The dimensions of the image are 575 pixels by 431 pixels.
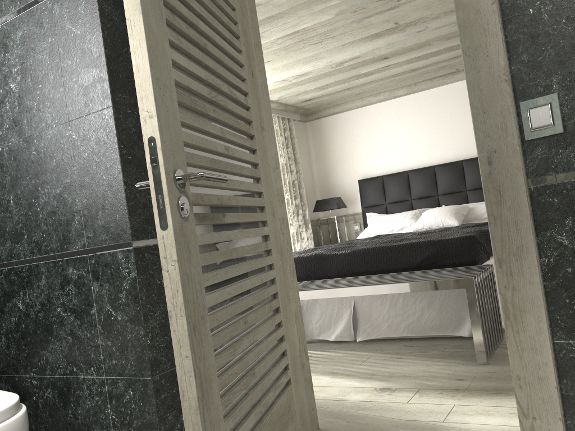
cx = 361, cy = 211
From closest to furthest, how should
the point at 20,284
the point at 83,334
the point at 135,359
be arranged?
the point at 135,359
the point at 83,334
the point at 20,284

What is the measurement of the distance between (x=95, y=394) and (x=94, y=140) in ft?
3.59

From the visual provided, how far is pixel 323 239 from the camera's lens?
7.75 m

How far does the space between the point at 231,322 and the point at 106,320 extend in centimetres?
70

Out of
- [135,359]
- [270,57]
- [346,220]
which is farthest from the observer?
[346,220]

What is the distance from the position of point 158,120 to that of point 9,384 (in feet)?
6.24

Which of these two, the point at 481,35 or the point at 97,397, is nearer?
the point at 481,35

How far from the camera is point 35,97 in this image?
220cm

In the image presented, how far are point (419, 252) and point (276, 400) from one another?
213cm

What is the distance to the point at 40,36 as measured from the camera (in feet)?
7.09

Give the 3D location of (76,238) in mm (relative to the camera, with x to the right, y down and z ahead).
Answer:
(-1230, 117, 2121)

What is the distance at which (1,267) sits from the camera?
2.39 meters

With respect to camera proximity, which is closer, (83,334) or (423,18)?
(83,334)

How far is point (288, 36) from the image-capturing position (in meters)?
4.49

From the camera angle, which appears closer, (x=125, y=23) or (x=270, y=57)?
(x=125, y=23)

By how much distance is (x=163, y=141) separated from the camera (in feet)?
4.61

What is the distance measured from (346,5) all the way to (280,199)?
2.26 m

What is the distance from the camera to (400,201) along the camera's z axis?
276 inches

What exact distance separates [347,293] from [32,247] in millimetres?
1957

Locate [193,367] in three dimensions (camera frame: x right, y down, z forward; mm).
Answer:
(-473, 440, 1382)

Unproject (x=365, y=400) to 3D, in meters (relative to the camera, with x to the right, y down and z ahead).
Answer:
(0.03, 1.08, 2.81)

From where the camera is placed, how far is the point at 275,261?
7.47ft

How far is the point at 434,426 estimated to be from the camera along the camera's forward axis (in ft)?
7.66
